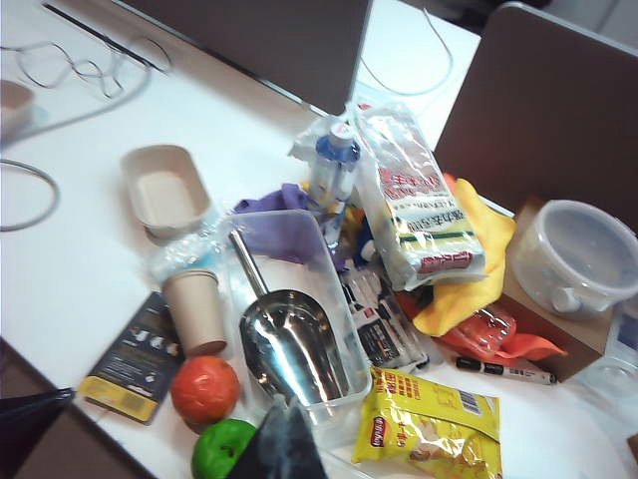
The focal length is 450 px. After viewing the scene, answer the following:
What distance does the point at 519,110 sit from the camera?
0.728 m

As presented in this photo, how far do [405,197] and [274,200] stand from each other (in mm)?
226

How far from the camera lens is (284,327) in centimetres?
59.5

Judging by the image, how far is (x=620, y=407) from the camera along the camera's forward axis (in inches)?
25.50

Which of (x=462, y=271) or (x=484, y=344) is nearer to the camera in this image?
(x=462, y=271)

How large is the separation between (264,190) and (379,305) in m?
0.306

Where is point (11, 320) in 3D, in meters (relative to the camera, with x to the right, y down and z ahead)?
(-0.404, 0.107, 0.586)

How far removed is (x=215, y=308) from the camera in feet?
1.929

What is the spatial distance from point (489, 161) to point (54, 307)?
0.722 m

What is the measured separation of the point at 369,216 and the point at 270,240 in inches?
6.58

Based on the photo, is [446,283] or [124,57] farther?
[124,57]

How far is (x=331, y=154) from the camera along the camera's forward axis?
1.934ft

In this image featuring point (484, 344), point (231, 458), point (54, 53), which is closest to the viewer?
point (231, 458)

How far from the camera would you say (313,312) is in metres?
0.603

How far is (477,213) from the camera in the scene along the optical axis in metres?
0.665

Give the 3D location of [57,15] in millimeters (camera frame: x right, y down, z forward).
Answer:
(-640, -532, 1085)

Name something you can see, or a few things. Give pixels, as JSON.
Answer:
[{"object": "clear frosted box", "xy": [344, 330]}]

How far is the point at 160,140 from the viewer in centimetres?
86.0
